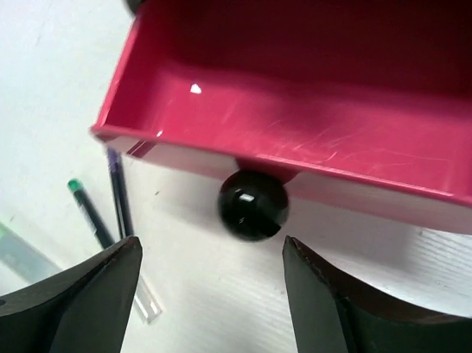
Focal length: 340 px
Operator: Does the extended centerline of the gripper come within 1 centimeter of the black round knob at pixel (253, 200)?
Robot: no
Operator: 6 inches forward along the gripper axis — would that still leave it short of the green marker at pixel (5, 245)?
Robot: no
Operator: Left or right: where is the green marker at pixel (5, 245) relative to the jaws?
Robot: left
